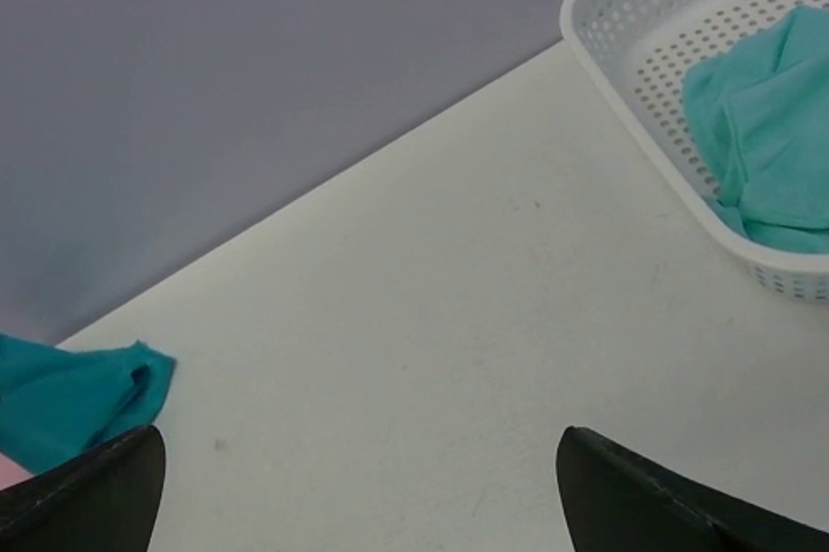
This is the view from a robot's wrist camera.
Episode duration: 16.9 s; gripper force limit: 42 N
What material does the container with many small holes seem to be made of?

White plastic

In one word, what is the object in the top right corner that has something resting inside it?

Basket

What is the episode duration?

16.9 s

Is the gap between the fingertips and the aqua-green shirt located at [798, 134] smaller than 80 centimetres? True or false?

True.

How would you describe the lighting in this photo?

The lighting is fairly dim and soft.

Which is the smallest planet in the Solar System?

Mercury

